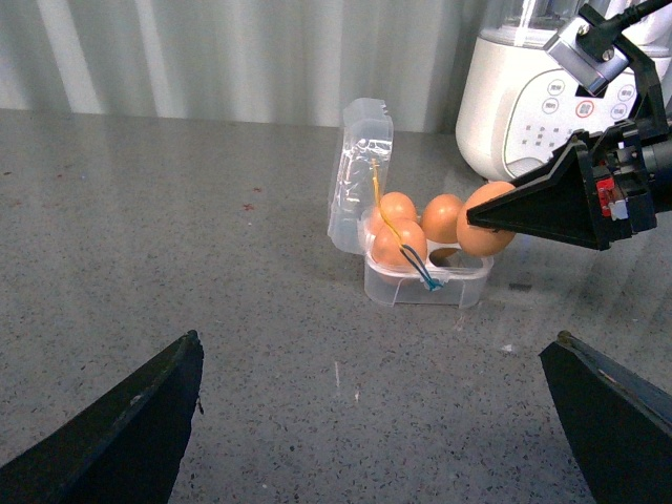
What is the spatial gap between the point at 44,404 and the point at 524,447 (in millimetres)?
273

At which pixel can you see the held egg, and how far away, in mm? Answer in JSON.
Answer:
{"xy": [479, 237], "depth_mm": 304}

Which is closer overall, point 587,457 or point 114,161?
point 587,457

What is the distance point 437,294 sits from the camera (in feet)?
1.06

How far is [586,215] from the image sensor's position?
0.803 ft

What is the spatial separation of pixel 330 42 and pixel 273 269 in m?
0.49

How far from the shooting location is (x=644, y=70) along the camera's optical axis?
0.23 meters

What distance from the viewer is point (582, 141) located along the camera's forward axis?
23.3 centimetres

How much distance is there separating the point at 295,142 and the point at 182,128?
0.20 metres

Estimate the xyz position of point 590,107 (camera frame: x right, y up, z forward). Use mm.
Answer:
(278, 164, 452)

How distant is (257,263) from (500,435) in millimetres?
232

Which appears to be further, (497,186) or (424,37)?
(424,37)

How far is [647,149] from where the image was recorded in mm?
222

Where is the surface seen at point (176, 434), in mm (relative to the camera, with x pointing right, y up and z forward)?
(-33, -37, 87)

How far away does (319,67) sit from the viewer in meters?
0.70

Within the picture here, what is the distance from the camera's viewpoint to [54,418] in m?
0.23

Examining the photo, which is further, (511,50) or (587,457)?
(511,50)

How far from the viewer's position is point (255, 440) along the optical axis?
0.742 ft
